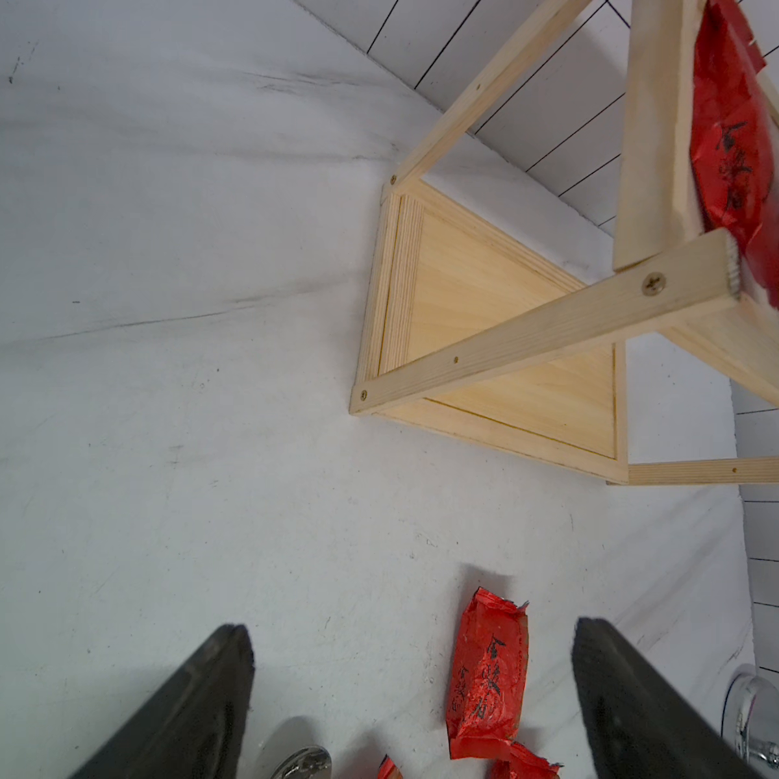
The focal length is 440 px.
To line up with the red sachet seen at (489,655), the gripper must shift right.
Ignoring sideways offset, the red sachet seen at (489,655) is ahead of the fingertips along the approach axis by 128 mm.
